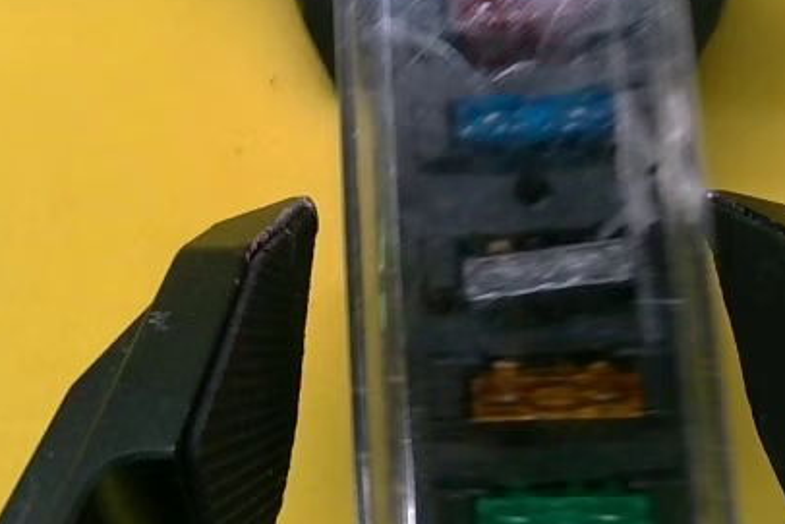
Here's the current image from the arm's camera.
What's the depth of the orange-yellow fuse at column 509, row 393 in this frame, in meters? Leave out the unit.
0.090
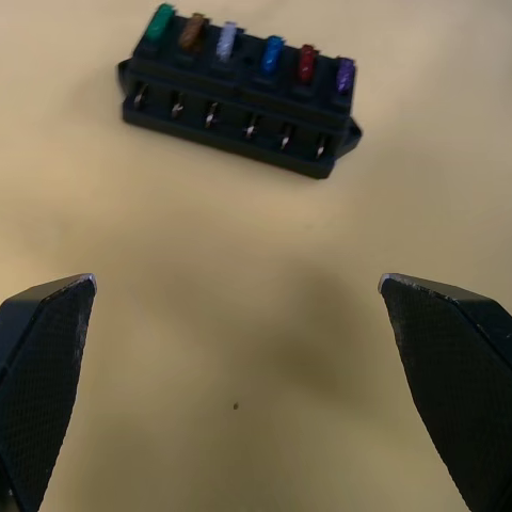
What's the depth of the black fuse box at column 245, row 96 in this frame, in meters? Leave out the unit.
0.163
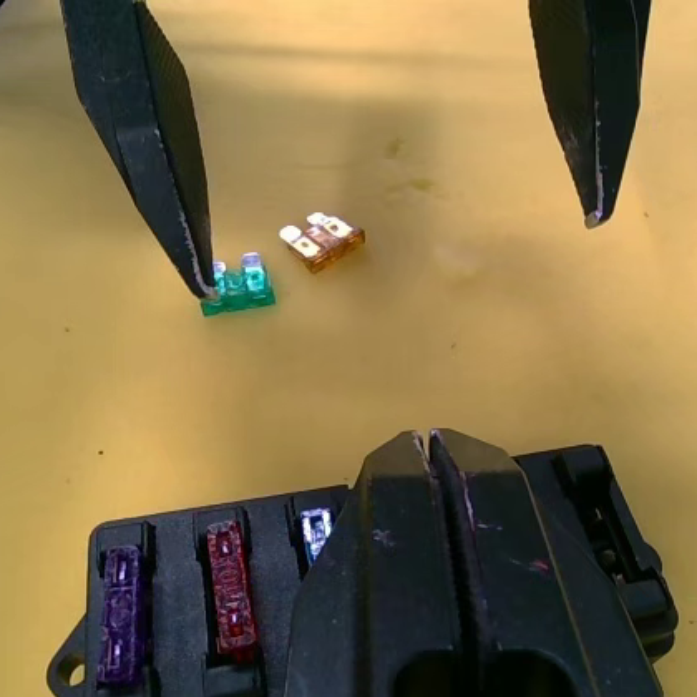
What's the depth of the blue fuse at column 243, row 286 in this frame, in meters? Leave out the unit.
0.156
